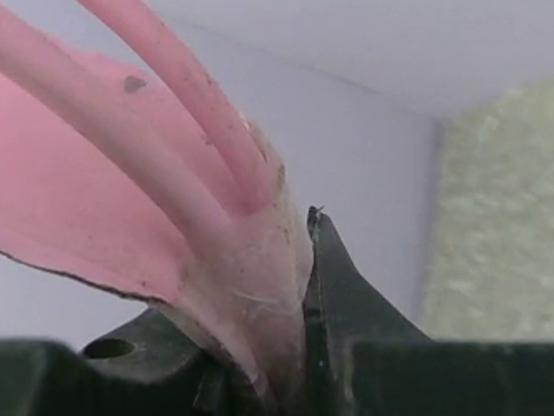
point (60, 101) distance to camera (inches)	3
measured depth of point (242, 86) (inches)	41
3D distance between point (60, 101) and point (357, 164) (inches)	41
sensor-to-point (441, 273) distance (inches)	41
distance from camera to point (357, 164) (inches)	43
deeper object, point (463, 253) vs point (514, 323)	point (463, 253)
